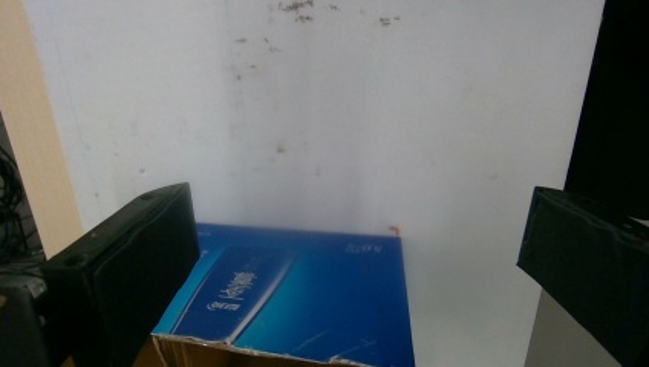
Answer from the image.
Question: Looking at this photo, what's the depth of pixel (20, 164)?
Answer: About 398 mm

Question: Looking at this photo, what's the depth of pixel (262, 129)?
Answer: About 317 mm

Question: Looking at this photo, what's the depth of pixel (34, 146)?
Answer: About 379 mm

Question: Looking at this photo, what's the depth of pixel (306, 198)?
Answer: About 332 mm

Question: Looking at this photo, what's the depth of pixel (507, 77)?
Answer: About 273 mm

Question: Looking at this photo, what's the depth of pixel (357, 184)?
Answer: About 320 mm

